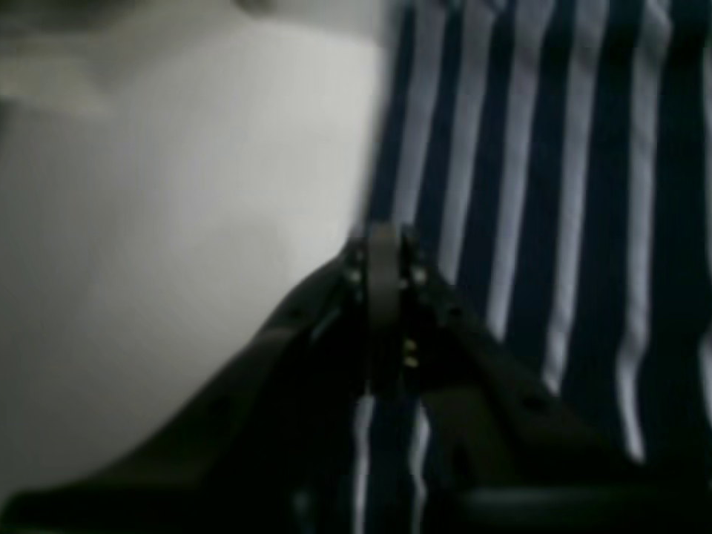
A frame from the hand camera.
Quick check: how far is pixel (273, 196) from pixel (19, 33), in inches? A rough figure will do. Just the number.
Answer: 18
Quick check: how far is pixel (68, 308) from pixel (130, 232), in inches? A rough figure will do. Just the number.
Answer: 3
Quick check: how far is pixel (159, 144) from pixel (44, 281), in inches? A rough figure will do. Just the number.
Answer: 5
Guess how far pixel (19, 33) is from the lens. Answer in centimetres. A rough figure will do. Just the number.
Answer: 47
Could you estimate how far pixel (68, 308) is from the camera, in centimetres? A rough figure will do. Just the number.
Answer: 29
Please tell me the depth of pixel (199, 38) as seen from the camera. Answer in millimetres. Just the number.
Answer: 337
